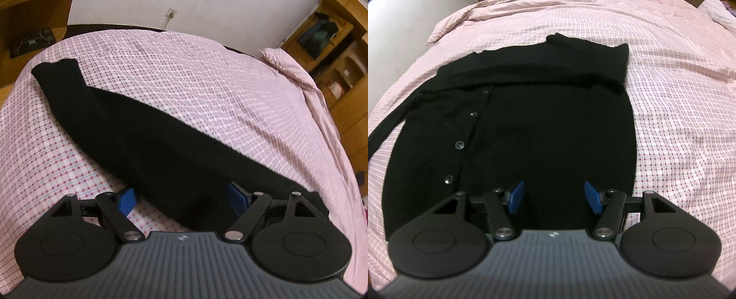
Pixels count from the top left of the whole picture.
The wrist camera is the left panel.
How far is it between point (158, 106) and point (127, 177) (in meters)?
0.11

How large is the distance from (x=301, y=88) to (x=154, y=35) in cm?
87.8

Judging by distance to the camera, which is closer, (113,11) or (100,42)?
(100,42)

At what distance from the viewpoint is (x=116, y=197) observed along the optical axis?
100 millimetres

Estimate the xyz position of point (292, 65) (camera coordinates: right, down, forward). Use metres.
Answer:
(0.625, -0.448, 0.767)

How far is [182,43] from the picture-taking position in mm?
362

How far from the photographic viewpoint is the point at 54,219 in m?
0.06

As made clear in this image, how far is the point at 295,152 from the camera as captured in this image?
327 mm

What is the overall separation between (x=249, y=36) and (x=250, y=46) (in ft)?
0.92

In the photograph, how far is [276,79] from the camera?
66.4cm

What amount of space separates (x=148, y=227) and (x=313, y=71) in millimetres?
3405

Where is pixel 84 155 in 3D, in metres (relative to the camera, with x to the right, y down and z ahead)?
(-0.091, 0.011, 0.141)

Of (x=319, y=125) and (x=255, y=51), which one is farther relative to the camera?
(x=255, y=51)

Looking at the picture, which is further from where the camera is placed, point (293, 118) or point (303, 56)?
point (303, 56)

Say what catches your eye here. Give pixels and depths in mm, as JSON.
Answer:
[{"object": "socket", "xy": [171, 12], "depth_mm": 1225}]

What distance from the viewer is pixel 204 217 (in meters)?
0.15

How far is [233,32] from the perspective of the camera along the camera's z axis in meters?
1.81

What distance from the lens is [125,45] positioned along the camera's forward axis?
0.26 metres
